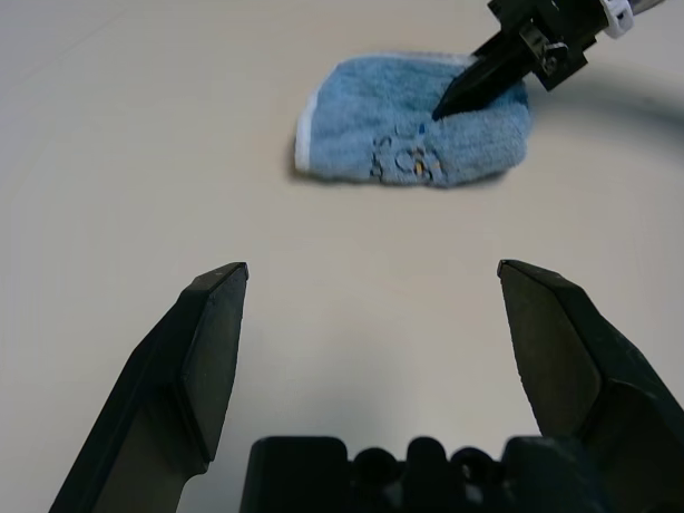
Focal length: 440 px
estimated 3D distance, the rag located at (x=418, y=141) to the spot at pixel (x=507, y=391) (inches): 7.0
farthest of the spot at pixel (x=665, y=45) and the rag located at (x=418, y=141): spot at pixel (x=665, y=45)
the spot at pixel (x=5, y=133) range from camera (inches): 12.5
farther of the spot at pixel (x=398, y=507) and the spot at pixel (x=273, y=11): spot at pixel (x=273, y=11)
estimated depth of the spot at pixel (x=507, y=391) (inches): 9.3
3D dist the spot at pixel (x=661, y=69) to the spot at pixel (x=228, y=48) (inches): 16.8
